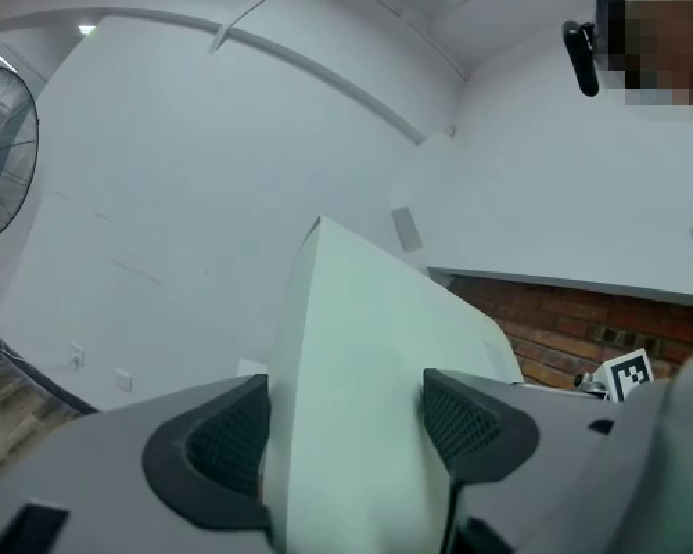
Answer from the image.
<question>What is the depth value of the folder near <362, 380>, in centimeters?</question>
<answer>That's 8.4 cm.</answer>
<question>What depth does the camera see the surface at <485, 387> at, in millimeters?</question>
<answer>The depth is 63 mm.</answer>
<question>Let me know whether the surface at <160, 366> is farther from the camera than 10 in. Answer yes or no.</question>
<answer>Yes.</answer>
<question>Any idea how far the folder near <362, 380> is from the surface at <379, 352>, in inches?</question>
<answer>0.6 in or so.</answer>
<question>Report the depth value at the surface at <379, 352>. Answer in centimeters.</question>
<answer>9.5 cm or so.</answer>
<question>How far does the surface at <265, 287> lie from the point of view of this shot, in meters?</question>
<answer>I'd estimate 0.868 m.</answer>
